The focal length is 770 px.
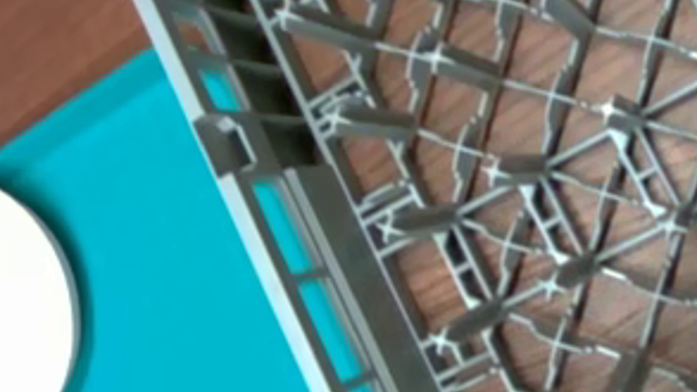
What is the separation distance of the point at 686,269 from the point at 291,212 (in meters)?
0.193

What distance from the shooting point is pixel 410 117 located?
1.319 ft

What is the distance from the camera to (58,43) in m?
0.538

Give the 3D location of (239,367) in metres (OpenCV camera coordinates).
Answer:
(-0.061, 0.100, 0.476)

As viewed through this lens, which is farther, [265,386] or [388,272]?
[265,386]

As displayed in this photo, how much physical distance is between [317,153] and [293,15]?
9.3 centimetres

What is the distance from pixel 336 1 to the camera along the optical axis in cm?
43.2

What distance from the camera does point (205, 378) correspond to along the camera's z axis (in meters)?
0.487

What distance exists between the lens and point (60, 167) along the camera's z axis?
535mm

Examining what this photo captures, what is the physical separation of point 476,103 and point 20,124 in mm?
319

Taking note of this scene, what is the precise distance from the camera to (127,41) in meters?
0.512

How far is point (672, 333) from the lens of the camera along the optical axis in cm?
35.6

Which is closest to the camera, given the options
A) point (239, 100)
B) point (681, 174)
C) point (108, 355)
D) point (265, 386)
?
point (681, 174)

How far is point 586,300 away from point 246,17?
23.8 centimetres

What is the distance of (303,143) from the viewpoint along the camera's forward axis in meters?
0.429

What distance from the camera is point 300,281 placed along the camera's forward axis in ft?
1.184

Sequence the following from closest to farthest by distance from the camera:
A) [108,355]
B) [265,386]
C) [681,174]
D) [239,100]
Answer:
[681,174] < [239,100] < [265,386] < [108,355]

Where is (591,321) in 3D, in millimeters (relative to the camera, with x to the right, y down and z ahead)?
(122, 64, 375)

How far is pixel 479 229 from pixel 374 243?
58mm

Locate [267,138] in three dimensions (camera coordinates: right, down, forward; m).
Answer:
(-0.037, -0.028, 0.392)

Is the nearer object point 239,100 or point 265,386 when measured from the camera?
point 239,100

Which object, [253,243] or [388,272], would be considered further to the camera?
[388,272]

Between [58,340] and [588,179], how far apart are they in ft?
1.140
